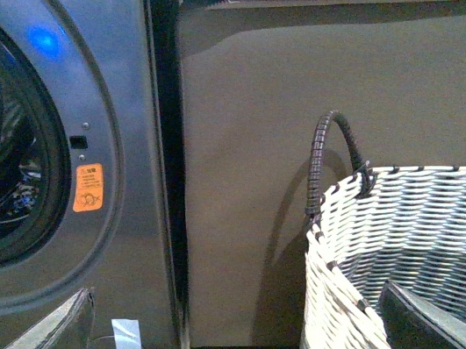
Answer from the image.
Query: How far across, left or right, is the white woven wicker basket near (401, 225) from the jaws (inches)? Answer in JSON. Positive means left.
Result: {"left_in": -10.1}
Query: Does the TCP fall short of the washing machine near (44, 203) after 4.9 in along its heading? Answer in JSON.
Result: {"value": true}
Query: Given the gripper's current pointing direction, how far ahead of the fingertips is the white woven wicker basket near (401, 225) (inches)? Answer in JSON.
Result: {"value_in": 12.3}
